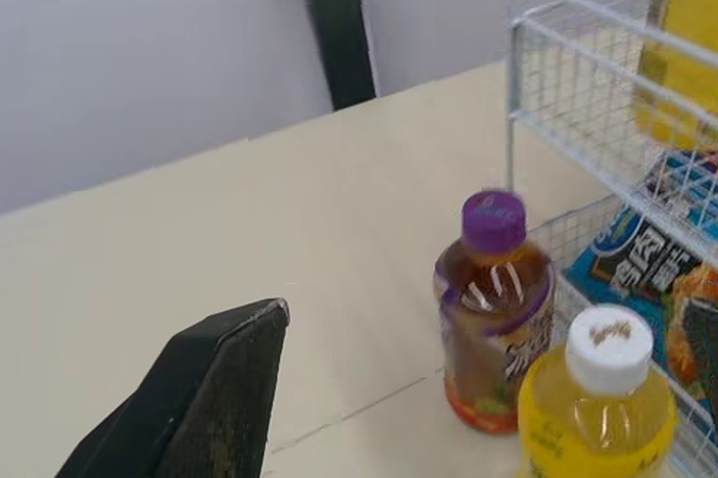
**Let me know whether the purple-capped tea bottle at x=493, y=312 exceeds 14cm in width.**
Nope

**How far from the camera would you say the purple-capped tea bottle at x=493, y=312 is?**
Approximately 10.9in.

